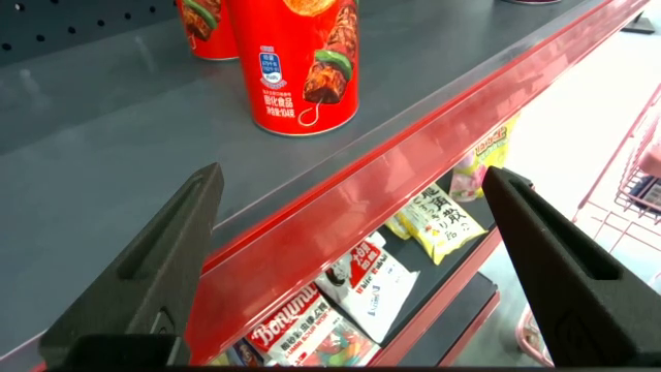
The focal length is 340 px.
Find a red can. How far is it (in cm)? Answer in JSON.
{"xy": [300, 57], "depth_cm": 16.3}
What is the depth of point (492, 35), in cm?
28.8
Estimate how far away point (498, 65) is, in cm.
25.1
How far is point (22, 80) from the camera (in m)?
0.270
